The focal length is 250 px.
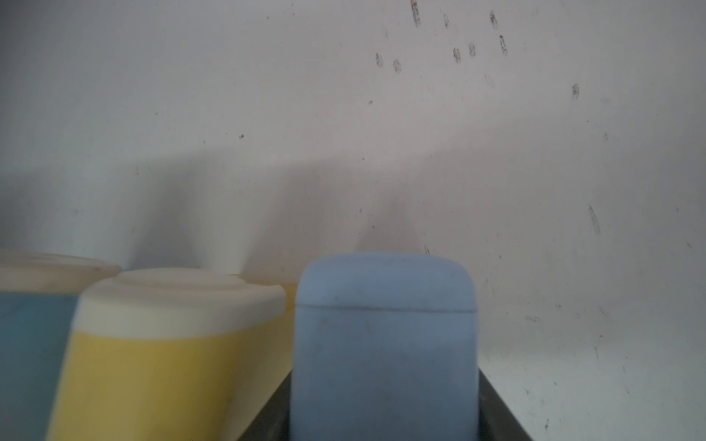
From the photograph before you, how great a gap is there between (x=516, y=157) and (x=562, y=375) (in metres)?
0.12

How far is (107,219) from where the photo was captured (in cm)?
16.4

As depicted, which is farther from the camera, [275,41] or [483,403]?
[275,41]

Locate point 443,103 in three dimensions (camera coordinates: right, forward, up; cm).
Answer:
(5.4, 16.4, 7.6)

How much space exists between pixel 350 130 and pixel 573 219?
14.6 centimetres

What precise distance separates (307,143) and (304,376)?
132 mm

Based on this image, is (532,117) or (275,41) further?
(275,41)

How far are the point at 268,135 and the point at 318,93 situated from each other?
0.04m

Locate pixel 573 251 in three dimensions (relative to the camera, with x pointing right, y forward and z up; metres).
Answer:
(0.123, 0.144, -0.014)

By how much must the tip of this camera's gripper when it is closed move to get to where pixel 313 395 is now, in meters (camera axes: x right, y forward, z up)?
(-0.019, -0.023, 0.005)

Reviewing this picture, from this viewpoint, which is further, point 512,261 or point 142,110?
point 142,110

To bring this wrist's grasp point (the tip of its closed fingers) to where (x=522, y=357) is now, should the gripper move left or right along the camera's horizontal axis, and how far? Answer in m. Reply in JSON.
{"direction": "right", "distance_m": 0.084}

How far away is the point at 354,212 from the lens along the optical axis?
156 mm

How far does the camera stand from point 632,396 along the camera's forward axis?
0.13m

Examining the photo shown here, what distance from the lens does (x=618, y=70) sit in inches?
6.35

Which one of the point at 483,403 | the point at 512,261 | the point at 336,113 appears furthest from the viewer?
the point at 336,113

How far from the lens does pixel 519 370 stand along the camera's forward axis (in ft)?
0.45

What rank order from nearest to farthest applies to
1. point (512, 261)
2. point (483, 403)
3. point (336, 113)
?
1. point (483, 403)
2. point (512, 261)
3. point (336, 113)

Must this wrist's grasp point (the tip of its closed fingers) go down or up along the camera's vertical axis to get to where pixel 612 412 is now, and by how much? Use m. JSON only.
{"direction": "down", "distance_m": 0.042}

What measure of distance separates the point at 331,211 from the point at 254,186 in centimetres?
5.4

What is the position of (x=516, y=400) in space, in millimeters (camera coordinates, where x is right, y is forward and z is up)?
(83, 134, -88)

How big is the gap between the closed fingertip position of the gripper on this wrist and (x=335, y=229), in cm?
8.0

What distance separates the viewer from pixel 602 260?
14.3 cm

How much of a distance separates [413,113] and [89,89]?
0.778 ft

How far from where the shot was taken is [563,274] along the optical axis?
0.468 ft

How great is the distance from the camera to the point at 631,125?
155mm

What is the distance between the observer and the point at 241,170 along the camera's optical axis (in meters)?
0.16
